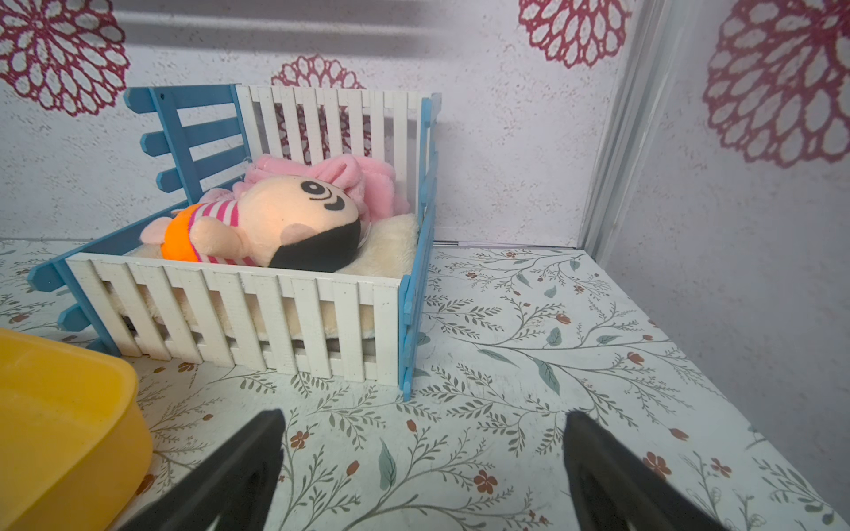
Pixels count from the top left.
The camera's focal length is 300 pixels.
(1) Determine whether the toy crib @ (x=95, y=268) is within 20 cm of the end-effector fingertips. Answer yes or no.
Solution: No
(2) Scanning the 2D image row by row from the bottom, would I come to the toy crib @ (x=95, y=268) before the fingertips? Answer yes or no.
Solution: No
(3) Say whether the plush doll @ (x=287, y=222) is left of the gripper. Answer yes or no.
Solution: Yes
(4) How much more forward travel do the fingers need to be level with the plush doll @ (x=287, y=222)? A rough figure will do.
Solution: 18 cm
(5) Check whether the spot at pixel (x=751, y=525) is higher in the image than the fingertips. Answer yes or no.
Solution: No
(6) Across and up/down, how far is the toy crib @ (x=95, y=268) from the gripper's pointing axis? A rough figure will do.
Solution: Left by 27 cm, down by 3 cm
